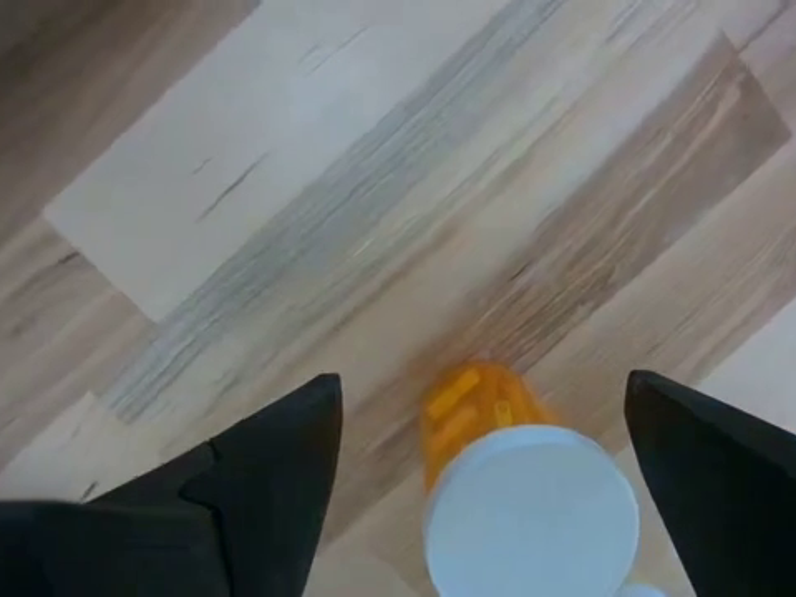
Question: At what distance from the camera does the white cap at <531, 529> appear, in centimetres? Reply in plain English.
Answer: Close to 10.6 cm.

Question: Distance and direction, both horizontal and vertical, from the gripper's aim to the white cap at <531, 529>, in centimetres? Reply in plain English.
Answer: Roughly 0.9 cm to the right and 2.3 cm down.

